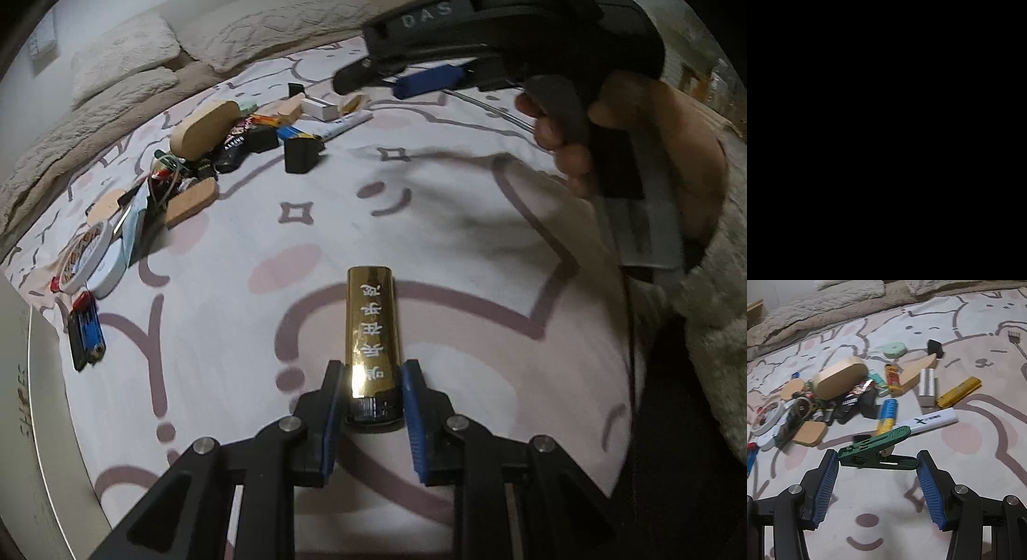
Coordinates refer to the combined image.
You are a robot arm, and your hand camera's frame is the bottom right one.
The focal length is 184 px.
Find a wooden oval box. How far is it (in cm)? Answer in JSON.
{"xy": [841, 377], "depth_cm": 27.3}
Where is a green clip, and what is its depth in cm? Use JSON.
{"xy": [876, 450], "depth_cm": 10.3}
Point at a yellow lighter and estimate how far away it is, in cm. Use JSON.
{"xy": [960, 387], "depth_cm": 23.3}
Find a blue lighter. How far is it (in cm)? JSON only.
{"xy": [747, 462], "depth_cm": 26.7}
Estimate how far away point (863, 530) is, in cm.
14.4
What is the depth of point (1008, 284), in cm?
49.8
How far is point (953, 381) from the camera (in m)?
0.258
